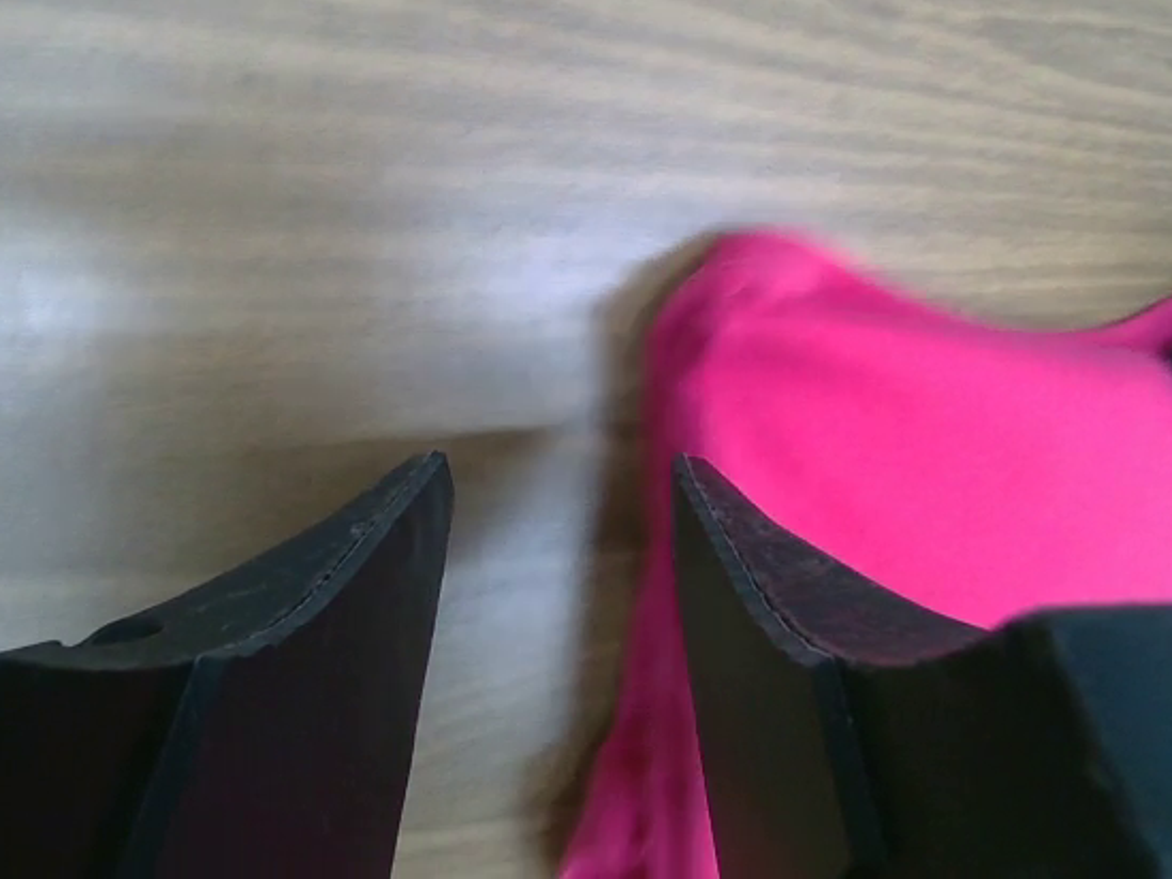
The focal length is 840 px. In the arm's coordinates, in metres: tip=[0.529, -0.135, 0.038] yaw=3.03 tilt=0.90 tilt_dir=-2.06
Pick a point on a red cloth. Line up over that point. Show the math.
Red cloth: at (995, 472)
Spot straight below the gripper: (526, 455)
Offset right in the image ≈ 0.109 m
Offset up in the image ≈ -0.011 m
Image right, in the arm's axes = (cos(yaw), sin(yaw)) = (cos(3.03), sin(3.03)) = (-0.994, 0.111)
Image up, in the arm's axes = (-sin(yaw), cos(yaw)) = (-0.111, -0.994)
Move = offset right × image right + offset up × image up = 0.109 × (-0.994, 0.111) + (-0.011) × (-0.111, -0.994) = (-0.107, 0.023) m
New position = tip + move = (0.529, -0.135) + (-0.107, 0.023) = (0.422, -0.112) m
Length of the move = √((-0.107)² + 0.023²) = 0.109 m
Lined up before moving (within 0.02 m)? 0.109 ≥ 0.02, so no
